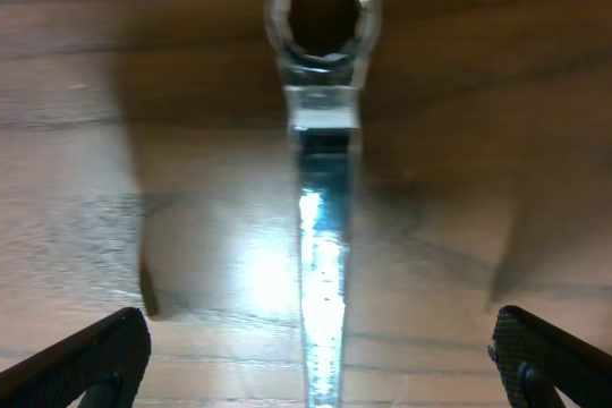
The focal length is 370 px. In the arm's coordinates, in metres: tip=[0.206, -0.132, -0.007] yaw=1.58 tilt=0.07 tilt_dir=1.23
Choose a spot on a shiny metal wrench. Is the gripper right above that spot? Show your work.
Shiny metal wrench: pixel (323, 79)
Where the gripper would land: (311, 320)
Offset right in the picture ≈ 0.002 m
Offset up in the picture ≈ 0.064 m
Picture right, in the arm's axes = (cos(yaw), sin(yaw)) = (cos(1.58), sin(1.58)) = (-0.009, 1.000)
Picture up, in the arm's axes = (-sin(yaw), cos(yaw)) = (-1.000, -0.009)
Move = offset right × picture right + offset up × picture up = 0.002 × (-0.009, 1.000) + 0.064 × (-1.000, -0.009) = (-0.064, 0.001) m
Goal = tip + move = (0.206, -0.132) + (-0.064, 0.001) = (0.142, -0.131) m
Distance to move = √((-0.064)² + 0.001²) = 0.064 m
Lined up (within 0.02 m)? 0.064 ≥ 0.02, so no
